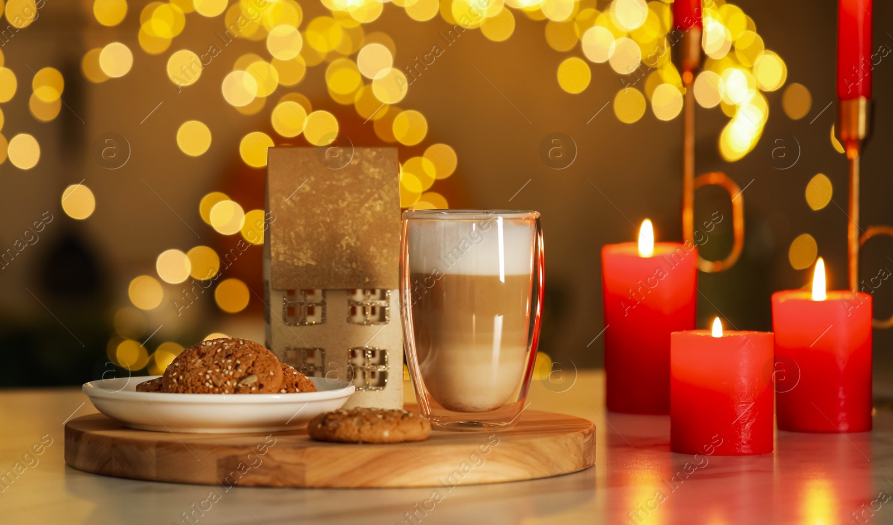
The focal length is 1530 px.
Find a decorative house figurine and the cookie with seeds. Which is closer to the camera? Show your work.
Decorative house figurine: at (335, 268), depth ~ 102.6 cm
Cookie with seeds: at (369, 426), depth ~ 83.7 cm
Comparison: 83.7 < 102.6
Closer to the camera: cookie with seeds
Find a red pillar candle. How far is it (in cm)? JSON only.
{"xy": [645, 318], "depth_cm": 110.6}
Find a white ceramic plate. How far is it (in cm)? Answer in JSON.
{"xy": [214, 405], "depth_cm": 84.8}
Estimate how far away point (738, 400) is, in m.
0.919
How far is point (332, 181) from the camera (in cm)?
104.1
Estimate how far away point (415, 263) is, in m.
0.927
